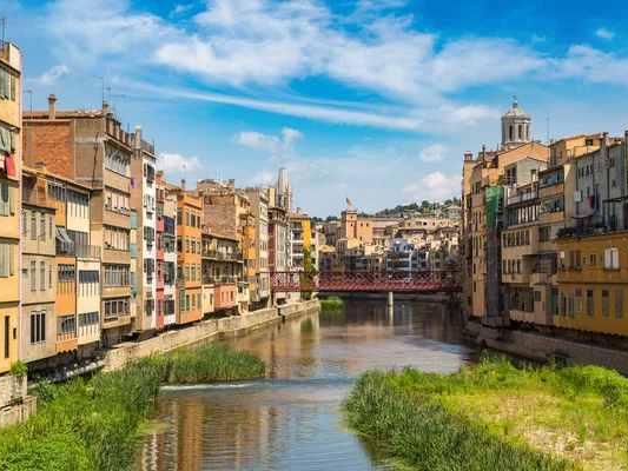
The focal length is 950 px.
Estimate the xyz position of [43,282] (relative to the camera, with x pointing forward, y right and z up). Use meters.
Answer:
(37.12, -10.64, -1.83)

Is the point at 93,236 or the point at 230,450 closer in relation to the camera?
the point at 230,450

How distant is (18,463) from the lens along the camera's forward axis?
2136 cm

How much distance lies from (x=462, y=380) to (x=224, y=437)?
12.0 m

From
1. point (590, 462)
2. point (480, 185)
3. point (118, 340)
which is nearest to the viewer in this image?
point (590, 462)

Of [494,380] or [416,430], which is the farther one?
[494,380]

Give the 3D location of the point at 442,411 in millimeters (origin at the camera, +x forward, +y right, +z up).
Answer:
(32762, 4431, -6079)

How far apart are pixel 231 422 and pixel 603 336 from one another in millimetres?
21647

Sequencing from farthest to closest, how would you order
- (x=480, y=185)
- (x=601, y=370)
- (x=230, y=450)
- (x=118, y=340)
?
(x=480, y=185) → (x=118, y=340) → (x=601, y=370) → (x=230, y=450)

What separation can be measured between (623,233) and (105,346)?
87.9 feet

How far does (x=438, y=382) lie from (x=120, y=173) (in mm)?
20646

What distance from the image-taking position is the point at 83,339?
42499 millimetres

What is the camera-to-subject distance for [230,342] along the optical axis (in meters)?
73.8

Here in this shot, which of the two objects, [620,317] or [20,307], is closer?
[20,307]

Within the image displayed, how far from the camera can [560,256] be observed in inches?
2151

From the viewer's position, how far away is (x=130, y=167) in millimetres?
52969

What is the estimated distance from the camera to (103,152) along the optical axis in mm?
46780

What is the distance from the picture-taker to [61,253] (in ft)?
131

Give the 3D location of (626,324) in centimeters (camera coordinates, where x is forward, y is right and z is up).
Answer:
(4464, 1465, -418)

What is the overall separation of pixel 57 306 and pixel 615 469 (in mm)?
23164

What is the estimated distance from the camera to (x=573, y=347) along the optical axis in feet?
164

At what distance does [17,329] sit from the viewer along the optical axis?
1331 inches

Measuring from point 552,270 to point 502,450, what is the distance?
33426 millimetres
